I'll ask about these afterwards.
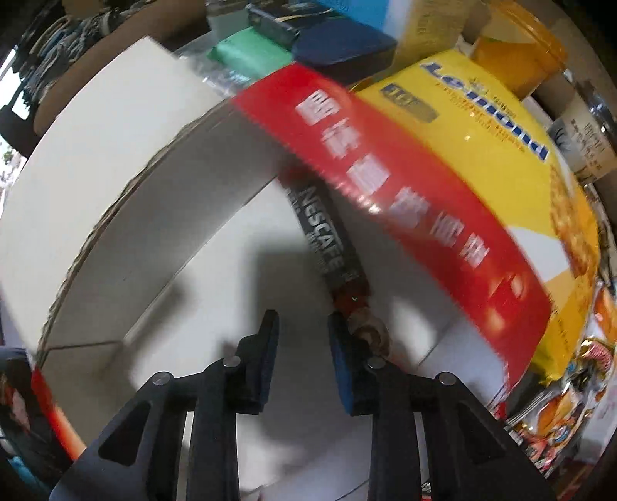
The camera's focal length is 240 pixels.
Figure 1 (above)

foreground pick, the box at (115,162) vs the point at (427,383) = point at (427,383)
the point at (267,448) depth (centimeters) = 12
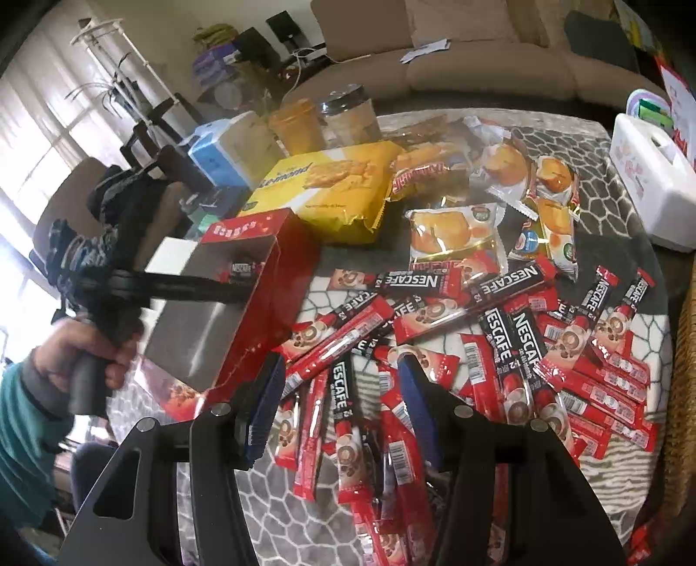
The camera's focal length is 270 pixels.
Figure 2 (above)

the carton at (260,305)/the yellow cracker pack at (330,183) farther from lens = yellow cracker pack
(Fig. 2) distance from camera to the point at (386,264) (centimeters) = 28
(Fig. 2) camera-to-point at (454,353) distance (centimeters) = 19
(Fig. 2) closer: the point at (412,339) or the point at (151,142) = point at (412,339)
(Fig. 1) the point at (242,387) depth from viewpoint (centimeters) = 7
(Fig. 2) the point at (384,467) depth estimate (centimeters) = 16
